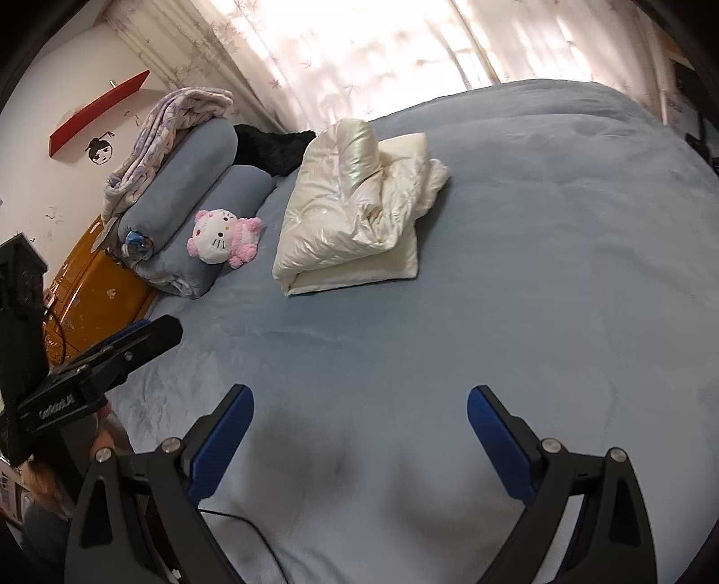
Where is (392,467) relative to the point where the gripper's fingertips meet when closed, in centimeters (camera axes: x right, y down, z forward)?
(3.3, 13.8, 13.6)

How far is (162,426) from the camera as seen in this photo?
487 millimetres

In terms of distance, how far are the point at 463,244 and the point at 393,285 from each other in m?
0.128

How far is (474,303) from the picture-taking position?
1.106 ft

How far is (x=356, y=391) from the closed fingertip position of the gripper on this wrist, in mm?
222

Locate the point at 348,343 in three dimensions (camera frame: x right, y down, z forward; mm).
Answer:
(-18, 50, 393)

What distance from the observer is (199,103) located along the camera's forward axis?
690 mm

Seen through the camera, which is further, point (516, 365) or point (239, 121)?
point (239, 121)

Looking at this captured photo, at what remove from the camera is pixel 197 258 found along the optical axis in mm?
759

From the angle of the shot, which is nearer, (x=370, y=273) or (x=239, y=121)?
(x=370, y=273)

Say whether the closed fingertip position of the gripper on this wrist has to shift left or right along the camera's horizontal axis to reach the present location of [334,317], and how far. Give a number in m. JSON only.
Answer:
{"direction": "left", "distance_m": 0.043}

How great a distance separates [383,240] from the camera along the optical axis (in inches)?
14.25

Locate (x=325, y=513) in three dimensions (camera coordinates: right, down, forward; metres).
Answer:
(-0.042, 0.242, 0.258)

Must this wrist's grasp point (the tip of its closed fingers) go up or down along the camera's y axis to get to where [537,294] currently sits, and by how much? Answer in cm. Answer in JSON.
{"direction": "up", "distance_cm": 5.5}

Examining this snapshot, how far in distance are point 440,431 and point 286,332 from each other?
0.320 meters

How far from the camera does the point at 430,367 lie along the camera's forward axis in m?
0.316

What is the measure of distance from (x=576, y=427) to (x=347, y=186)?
436 millimetres

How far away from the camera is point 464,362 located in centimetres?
30.0

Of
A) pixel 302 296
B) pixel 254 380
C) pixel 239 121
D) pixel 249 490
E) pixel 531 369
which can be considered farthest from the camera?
pixel 239 121

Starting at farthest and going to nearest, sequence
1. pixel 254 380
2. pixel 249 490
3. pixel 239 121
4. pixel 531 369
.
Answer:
pixel 239 121 > pixel 254 380 > pixel 249 490 > pixel 531 369

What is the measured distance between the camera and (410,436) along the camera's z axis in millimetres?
278

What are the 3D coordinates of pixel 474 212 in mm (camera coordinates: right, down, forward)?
(200, -169, 434)

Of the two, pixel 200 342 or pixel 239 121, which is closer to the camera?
pixel 200 342

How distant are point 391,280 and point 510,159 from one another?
400 mm

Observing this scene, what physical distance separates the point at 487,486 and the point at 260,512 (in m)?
0.302

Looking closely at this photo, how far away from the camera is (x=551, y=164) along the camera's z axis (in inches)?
16.19

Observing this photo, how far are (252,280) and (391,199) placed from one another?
457mm
